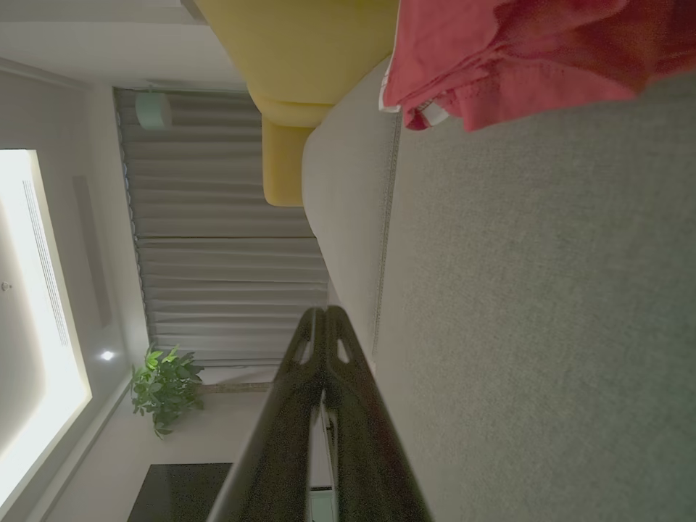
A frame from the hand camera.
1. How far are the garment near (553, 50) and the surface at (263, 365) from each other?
around 439 cm
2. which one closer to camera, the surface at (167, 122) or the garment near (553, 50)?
the garment near (553, 50)
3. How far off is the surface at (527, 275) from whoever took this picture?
around 17 cm
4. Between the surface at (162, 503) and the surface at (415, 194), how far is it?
around 299 cm
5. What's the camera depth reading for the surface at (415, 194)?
around 32 cm
